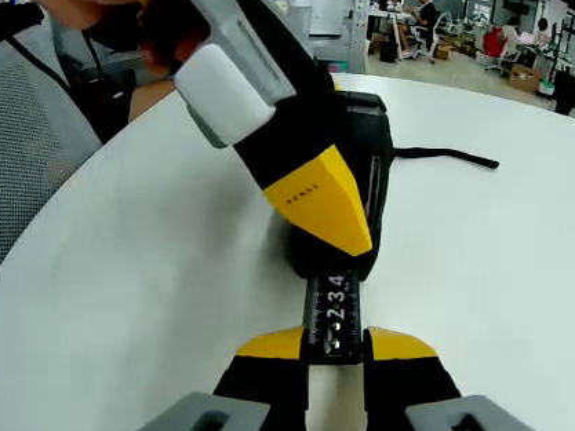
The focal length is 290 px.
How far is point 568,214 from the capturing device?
0.169 metres

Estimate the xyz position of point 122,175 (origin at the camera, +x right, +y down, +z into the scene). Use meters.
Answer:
(-0.157, -0.033, 0.242)

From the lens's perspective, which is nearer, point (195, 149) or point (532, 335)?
point (532, 335)

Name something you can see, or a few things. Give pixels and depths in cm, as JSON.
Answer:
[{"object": "case", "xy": [375, 141], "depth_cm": 11.5}]

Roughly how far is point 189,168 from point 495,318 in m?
0.249

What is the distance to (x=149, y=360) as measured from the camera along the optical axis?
121 millimetres

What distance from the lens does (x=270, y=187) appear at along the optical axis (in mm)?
110

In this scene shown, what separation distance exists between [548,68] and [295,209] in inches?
198.44

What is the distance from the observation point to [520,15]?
329.4cm

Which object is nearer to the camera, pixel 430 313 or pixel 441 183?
pixel 430 313

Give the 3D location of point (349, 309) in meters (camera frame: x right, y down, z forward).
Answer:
(0.026, 0.041, 0.120)

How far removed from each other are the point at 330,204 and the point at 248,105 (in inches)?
1.87

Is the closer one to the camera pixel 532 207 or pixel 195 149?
pixel 532 207

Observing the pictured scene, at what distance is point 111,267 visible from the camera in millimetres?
163

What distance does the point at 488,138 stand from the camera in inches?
10.61

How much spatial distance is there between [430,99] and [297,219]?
0.354 metres

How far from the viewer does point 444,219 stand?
0.180 metres

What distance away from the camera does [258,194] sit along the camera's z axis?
21.1 centimetres
